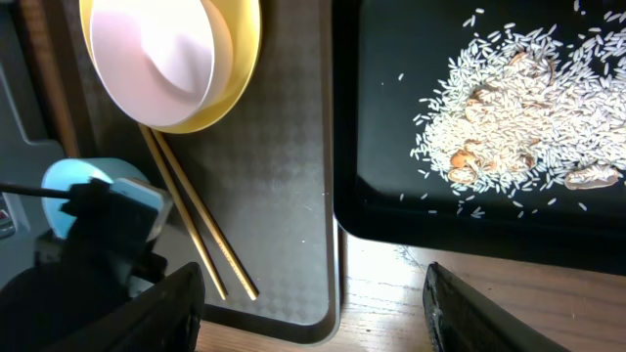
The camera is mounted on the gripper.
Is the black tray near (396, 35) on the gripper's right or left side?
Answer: Confirmed: right.
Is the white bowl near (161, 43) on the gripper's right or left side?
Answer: Confirmed: left.
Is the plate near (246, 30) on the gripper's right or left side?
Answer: Confirmed: left.
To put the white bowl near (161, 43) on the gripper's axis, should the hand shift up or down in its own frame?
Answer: You'd move up.
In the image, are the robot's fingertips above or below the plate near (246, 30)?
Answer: In the image, the robot's fingertips are below the plate near (246, 30).
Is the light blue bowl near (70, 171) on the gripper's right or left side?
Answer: Confirmed: left.
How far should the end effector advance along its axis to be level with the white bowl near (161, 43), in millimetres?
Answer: 238 mm forward.
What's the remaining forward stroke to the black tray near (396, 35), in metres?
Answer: 0.18 m ahead.
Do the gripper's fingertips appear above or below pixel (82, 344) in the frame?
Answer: In the frame, the gripper's fingertips are above pixel (82, 344).
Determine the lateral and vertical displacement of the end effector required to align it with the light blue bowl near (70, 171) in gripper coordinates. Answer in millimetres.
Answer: Move 235 mm left and 54 mm down.
